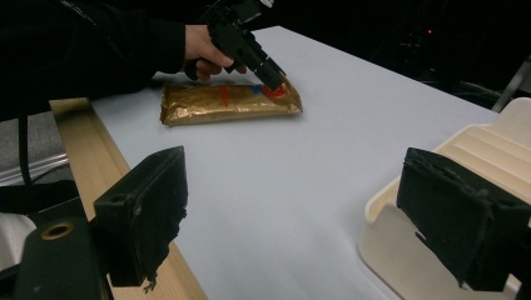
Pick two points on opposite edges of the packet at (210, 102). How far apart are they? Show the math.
Physical span ~ 19.1 cm
Edges: (162, 103), (299, 102)
Span in pixels = sqrt((299 - 162)**2 + (103 - 102)**2) = 137 px
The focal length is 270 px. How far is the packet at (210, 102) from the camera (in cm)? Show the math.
Depth = focal length * physical span / span in pixels = 270 * 19.1 / 137 = 37.6 cm
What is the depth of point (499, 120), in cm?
29.3
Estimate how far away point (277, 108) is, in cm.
37.6
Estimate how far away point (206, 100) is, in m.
0.375
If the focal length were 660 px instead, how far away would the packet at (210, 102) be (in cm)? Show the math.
Depth = focal length * physical span / span in pixels = 660 * 19.1 / 137 = 92.0 cm
